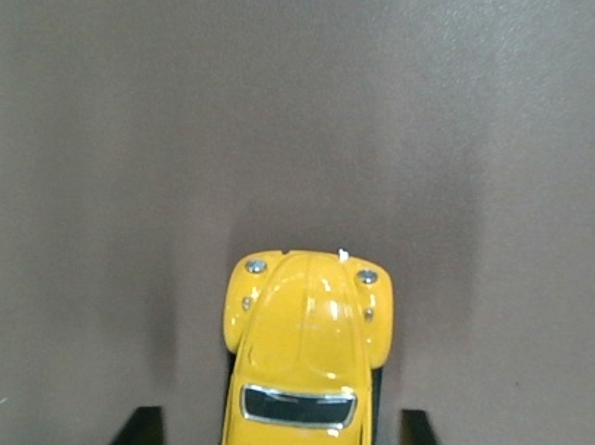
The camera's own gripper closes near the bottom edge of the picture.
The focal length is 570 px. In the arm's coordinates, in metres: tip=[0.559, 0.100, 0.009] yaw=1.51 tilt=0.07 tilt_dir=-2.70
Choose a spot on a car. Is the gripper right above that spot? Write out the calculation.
Car: at (298, 429)
Going straight down, the gripper lands at: (285, 433)
Gap right in the picture ≈ 0.005 m
Gap up in the picture ≈ 0.009 m
Picture right, in the arm's axes = (cos(yaw), sin(yaw)) = (cos(1.51), sin(1.51)) = (0.061, 0.998)
Picture up, in the arm's axes = (-sin(yaw), cos(yaw)) = (-0.998, 0.061)
Move = gap right · picture right + gap up · picture up = 0.005 · (0.061, 0.998) + 0.009 · (-0.998, 0.061) = (-0.009, 0.006) m
Target = tip + move = (0.559, 0.100) + (-0.009, 0.006) = (0.550, 0.106) m
Distance to move = √((-0.009)² + 0.006²) = 0.011 m
Lined up (within 0.02 m)? 0.011 < 0.02, so yes
